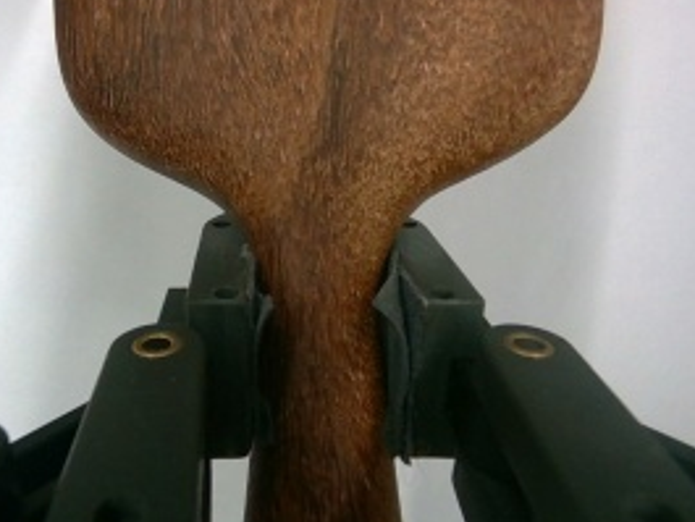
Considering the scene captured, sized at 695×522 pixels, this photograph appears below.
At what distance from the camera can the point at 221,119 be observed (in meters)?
0.090

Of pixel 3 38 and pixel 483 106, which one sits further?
pixel 3 38

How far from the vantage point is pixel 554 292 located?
0.547 ft

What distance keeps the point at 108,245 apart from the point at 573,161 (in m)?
0.139

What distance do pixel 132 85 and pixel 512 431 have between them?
2.83 inches

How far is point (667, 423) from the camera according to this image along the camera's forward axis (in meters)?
0.160

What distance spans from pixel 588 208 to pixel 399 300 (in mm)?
106

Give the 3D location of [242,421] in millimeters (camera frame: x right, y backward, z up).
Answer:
(-15, -81, -23)

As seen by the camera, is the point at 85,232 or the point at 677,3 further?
the point at 677,3

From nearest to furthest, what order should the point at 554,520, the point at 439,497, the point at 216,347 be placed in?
the point at 554,520 → the point at 216,347 → the point at 439,497

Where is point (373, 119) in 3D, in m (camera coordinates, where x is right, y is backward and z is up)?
(0.004, -0.092, 0.022)

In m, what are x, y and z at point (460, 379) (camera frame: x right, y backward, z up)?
(0.015, -0.081, -0.016)

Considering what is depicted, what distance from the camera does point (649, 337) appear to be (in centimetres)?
16.5

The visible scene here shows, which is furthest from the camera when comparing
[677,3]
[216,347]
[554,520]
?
[677,3]

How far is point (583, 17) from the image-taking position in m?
0.095

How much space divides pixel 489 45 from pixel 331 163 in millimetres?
30

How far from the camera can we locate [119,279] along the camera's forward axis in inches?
6.29

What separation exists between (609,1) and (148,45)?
0.528ft

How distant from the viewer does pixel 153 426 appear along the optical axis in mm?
59

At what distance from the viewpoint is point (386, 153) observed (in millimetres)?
93

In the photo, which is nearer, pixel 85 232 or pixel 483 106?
pixel 483 106

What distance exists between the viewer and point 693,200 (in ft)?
0.578
